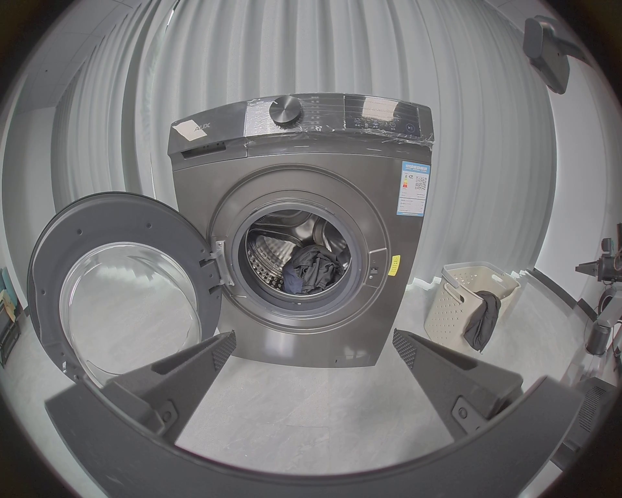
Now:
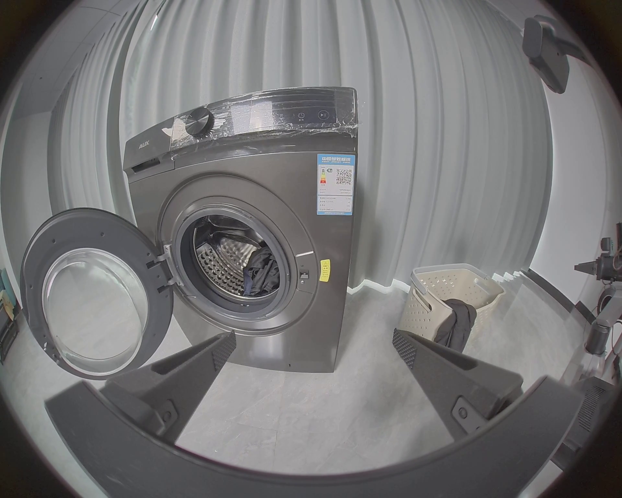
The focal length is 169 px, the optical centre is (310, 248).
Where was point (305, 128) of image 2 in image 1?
[396, 137]
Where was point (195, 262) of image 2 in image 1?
[246, 260]
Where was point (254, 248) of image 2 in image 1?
[293, 246]
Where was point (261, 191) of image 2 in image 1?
[347, 189]
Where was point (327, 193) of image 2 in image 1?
[406, 196]
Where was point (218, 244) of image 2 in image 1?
[254, 242]
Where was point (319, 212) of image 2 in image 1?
[398, 212]
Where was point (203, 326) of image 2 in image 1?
[251, 326]
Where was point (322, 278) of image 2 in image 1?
[390, 273]
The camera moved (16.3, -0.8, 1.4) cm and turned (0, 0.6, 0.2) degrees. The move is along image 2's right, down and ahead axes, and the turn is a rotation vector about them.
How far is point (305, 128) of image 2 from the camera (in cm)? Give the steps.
Same point in image 1: (396, 137)
Lens distortion: too large to triangulate
Estimated depth: about 24.2 cm
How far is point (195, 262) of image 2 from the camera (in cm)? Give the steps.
Same point in image 1: (246, 260)
Lens distortion: too large to triangulate
Estimated depth: about 46.3 cm
